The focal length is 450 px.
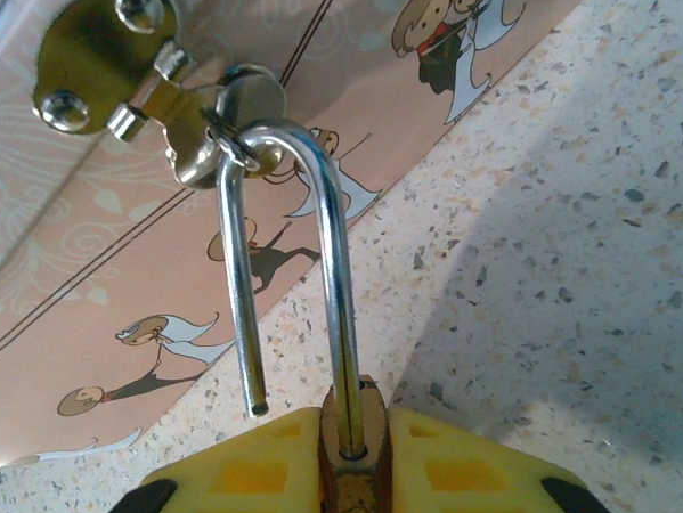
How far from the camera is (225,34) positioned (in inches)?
2.55

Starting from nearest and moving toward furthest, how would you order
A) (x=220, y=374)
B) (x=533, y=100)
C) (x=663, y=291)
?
1. (x=663, y=291)
2. (x=533, y=100)
3. (x=220, y=374)

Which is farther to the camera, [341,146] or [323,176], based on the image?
[341,146]

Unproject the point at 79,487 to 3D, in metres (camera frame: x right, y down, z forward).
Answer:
(-0.093, 0.082, 0.156)

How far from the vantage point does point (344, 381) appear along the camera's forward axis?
0.072 m

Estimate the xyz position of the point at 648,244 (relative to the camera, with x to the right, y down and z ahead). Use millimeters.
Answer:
(61, -2, 87)

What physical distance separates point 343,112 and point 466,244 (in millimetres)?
42

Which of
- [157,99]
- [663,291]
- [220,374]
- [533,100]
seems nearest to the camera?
[157,99]

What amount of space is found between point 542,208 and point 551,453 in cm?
5.2

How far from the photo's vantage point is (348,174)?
105 mm

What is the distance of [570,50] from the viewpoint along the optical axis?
0.339 feet

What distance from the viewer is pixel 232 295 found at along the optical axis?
7.8cm

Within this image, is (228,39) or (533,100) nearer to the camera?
(228,39)

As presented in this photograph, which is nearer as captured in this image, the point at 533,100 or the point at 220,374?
the point at 533,100

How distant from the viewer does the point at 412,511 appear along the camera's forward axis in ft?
0.186

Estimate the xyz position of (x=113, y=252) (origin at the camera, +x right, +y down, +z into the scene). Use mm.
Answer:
(-42, -1, 83)

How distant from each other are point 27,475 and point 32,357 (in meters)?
0.119

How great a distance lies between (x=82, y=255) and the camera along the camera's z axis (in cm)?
8.0

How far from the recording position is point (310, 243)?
0.117m

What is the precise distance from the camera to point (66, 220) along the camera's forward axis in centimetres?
7.3

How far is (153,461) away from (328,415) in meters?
0.089
